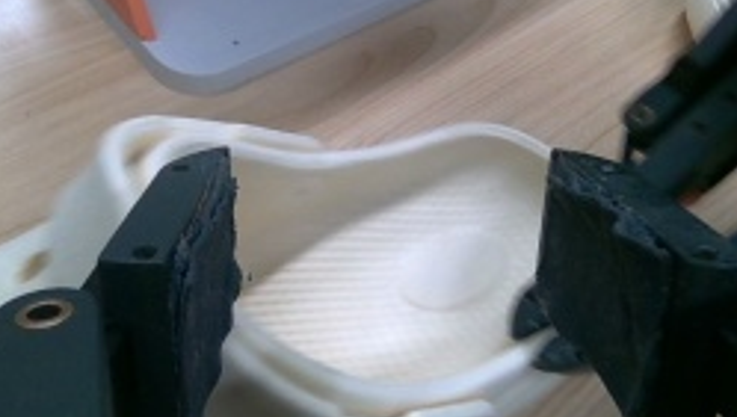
Operator: How far off is the surface at <504, 57> from the surface at <16, 107>?
1) 22.6 cm
2) 95.4 cm
3) 196.0 cm
4) 46.5 cm
Robot: 1
Operator: how far away is the surface at <439, 13> from the camera in this shot
1) 33.5 cm
2) 7.5 cm
3) 12.4 cm
4) 20.4 cm
Robot: 1
Operator: What's the z-distance of the surface at <504, 57> from the camera?
1) 16.1 cm
2) 32.7 cm
3) 22.9 cm
Robot: 2
Operator: Give an estimate of the distance between the surface at <439, 13> and the surface at <463, 152>.
1) 8.9 cm
2) 14.0 cm
3) 5.7 cm
4) 3.6 cm
Robot: 2
Operator: Distance of the surface at <16, 107> from the lens?
1) 24.0 cm
2) 12.8 cm
3) 44.8 cm
Robot: 1
